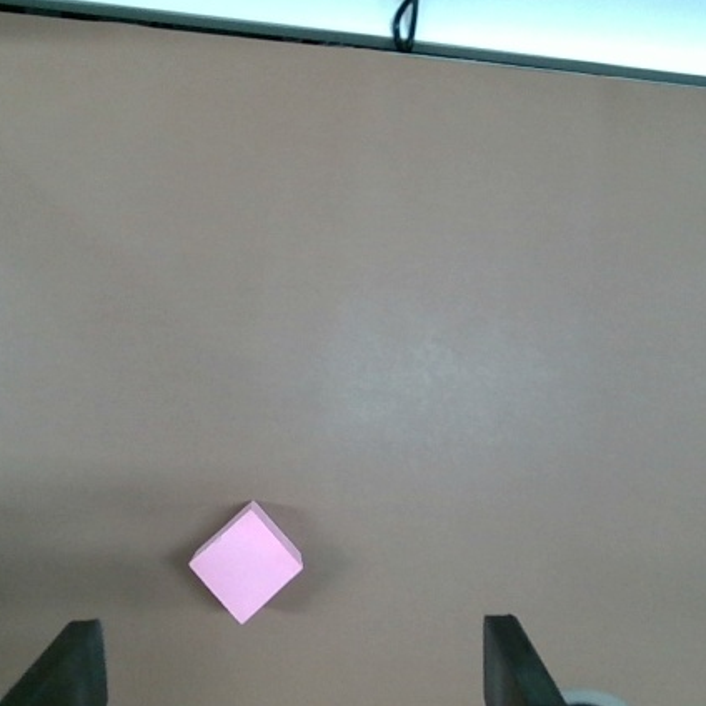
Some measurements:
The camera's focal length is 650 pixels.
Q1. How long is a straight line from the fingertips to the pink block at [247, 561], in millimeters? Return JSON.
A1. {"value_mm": 321}

